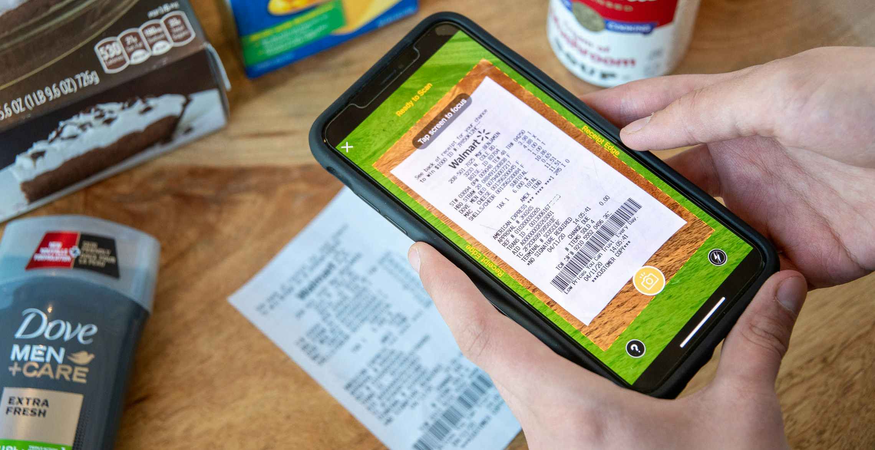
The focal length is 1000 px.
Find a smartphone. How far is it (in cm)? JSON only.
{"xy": [544, 206], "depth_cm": 33.3}
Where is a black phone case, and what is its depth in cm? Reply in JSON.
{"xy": [478, 271], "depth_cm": 32.6}
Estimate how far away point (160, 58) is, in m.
0.354
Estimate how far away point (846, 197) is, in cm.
34.2
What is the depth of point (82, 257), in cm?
35.6
